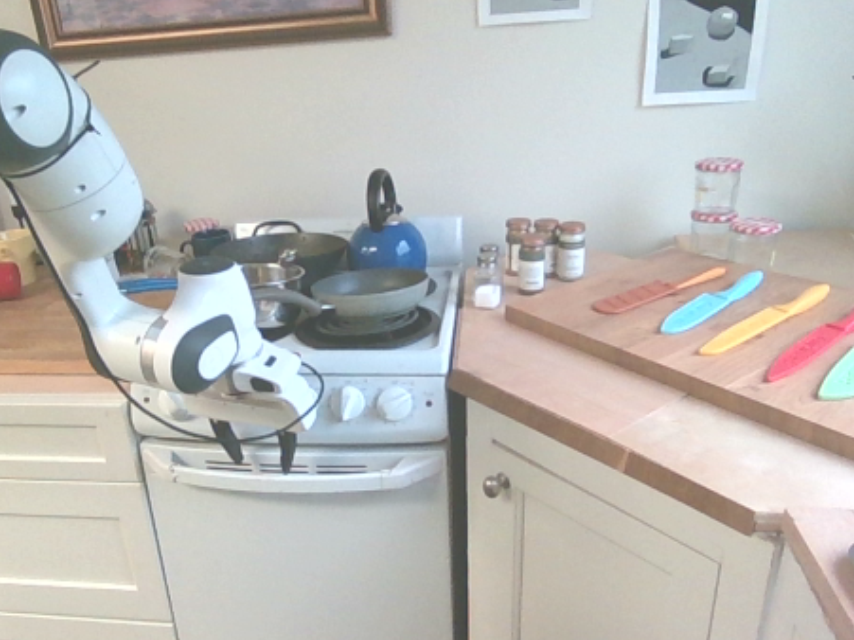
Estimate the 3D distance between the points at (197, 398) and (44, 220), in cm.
41.5
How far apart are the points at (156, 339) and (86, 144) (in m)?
0.266
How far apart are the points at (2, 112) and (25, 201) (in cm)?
18.0
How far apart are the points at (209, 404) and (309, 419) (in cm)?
15.2
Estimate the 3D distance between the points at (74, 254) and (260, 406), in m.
0.361
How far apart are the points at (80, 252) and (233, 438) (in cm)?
45.2
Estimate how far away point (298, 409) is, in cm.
98.4
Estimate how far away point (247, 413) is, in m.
1.033
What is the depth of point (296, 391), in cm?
98.5
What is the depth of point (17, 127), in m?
0.524
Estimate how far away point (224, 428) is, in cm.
108.6
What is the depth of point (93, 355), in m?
0.901
